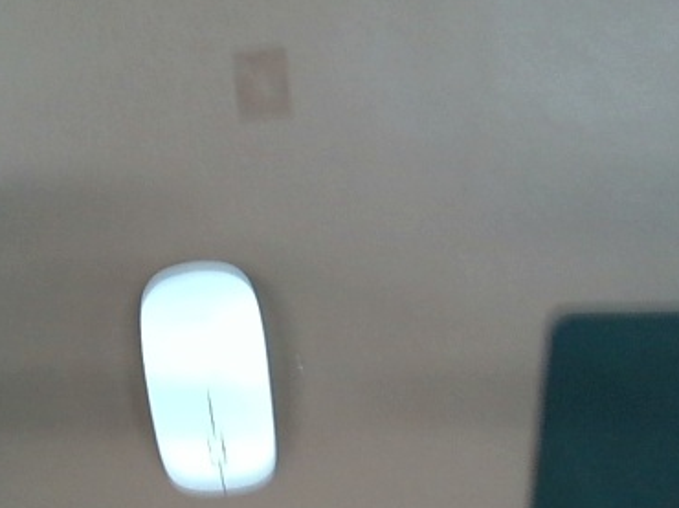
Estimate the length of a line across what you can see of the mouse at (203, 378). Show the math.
Real size ≈ 5.8 cm
Opposite edges: (147, 385), (269, 370)
Size in pixels = sqrt((269 - 147)^2 + (385 - 370)^2) = 123 px
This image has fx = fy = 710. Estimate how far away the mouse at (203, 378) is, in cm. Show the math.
Depth = focal length * real size / size in pixels = 710 * 5.8 / 123 = 33.5 cm
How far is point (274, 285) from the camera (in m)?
0.344
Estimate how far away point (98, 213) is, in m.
0.334
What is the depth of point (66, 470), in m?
0.371
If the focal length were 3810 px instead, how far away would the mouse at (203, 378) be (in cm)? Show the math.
Depth = focal length * real size / size in pixels = 3810 * 5.8 / 123 = 179.7 cm
